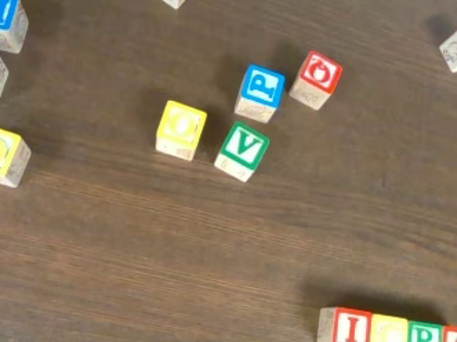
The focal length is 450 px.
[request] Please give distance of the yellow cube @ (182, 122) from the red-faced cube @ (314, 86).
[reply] 0.11 meters
